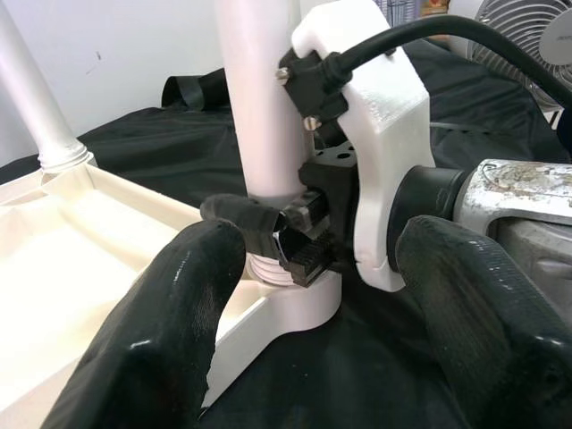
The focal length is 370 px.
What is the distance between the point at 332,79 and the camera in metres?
0.115

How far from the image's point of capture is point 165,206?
0.875 ft

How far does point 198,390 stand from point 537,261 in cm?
10.8

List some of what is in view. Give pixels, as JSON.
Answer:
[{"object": "fan", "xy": [527, 37]}]

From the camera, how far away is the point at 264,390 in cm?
17.2

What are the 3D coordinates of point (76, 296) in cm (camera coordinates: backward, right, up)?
(-21.4, -12.6, -4.7)

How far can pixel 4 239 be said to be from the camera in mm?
292

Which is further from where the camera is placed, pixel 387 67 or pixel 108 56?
pixel 108 56

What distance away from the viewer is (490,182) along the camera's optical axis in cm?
12.6

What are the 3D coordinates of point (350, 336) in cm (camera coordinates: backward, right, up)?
(-18.8, 3.1, -6.2)

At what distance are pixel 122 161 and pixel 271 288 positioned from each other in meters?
0.312

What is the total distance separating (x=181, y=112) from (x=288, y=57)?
18.74 inches

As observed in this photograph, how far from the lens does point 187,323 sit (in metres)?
0.063

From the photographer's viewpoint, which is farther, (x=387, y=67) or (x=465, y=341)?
(x=387, y=67)

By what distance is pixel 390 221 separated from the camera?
139 mm

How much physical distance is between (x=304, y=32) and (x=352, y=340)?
0.469 ft

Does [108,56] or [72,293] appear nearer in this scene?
[72,293]

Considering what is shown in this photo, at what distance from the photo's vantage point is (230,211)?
0.175 m
